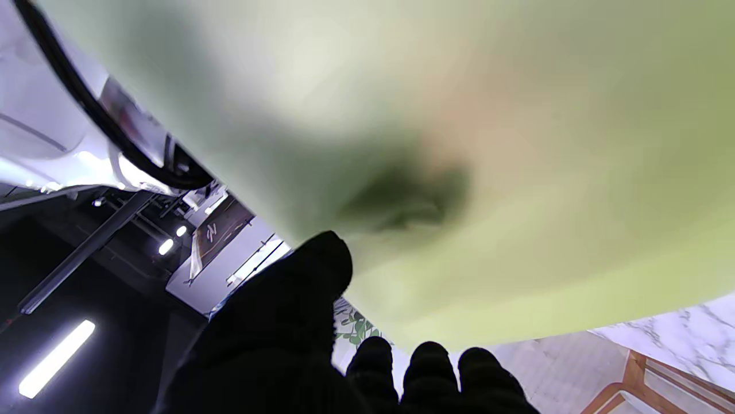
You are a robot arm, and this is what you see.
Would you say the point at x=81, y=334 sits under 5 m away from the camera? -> Yes
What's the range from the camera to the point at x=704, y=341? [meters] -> I'd estimate 0.26 m.
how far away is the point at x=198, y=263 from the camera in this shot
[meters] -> 2.88 m from the camera.
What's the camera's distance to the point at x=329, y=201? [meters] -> The point at x=329, y=201 sits about 0.14 m away.
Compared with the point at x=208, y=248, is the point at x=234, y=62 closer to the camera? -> Yes
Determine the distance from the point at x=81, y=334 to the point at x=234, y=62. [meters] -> approx 3.48 m
